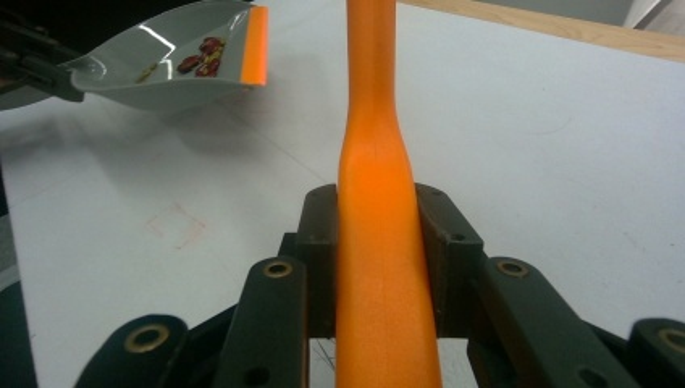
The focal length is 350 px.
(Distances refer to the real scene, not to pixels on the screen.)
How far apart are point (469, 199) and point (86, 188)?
30.7 cm

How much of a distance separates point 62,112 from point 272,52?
9.71 inches

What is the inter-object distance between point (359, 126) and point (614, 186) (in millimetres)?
196

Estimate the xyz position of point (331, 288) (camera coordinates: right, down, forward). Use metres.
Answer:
(-0.002, 0.021, 0.078)

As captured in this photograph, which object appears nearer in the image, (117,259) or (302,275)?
(302,275)

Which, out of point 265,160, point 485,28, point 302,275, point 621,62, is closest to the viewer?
point 302,275

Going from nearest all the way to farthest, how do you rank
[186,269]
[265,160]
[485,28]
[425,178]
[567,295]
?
[567,295] < [186,269] < [425,178] < [265,160] < [485,28]

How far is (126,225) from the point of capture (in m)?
0.257

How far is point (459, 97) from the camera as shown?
0.312 metres

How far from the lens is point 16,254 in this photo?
25.4cm

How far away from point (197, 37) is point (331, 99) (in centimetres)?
15.2

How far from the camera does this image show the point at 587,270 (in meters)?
0.185

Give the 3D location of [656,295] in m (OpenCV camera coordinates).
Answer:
(0.154, 0.050, 0.171)

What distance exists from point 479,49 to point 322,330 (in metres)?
0.372

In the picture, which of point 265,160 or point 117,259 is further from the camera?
point 265,160

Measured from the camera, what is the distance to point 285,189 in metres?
0.260

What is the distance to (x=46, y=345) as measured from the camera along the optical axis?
199 mm

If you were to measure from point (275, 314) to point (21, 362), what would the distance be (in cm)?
25.3

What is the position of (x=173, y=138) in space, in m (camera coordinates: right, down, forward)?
(-0.159, -0.052, 0.330)

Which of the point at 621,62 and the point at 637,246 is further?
the point at 621,62

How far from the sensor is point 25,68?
0.897 ft

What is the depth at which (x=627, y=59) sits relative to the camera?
1.041ft

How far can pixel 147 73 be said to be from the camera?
0.324 meters
